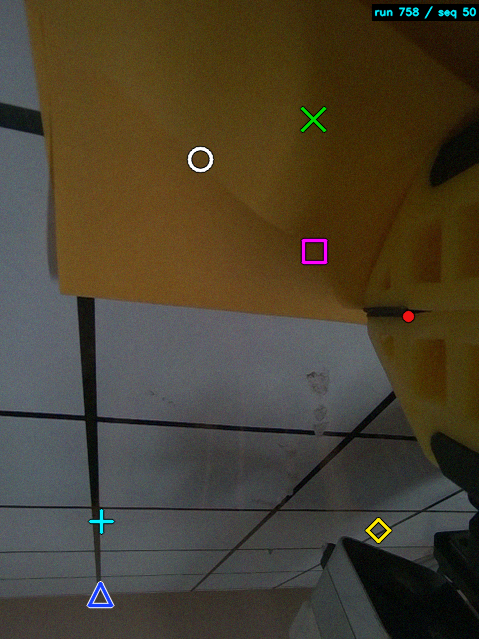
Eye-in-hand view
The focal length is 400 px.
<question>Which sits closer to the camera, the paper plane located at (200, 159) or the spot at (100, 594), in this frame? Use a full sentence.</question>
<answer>Of the paper plane located at (200, 159) and the spot at (100, 594), the lower depth value goes to the paper plane located at (200, 159).</answer>
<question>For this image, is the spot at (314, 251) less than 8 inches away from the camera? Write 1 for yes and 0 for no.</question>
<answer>1</answer>
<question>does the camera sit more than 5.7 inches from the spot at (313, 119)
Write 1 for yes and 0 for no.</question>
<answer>0</answer>
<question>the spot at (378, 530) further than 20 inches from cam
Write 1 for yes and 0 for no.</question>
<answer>0</answer>
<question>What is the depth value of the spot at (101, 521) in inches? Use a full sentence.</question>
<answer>The spot at (101, 521) lies at roughly 8.9 inches from the camera.</answer>
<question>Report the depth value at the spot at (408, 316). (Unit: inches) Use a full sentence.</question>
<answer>The spot at (408, 316) lies at roughly 2.8 inches from the camera.</answer>
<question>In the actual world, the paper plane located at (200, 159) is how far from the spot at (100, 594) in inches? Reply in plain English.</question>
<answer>Straight-line distance, the paper plane located at (200, 159) to the spot at (100, 594): 20.2 inches.</answer>
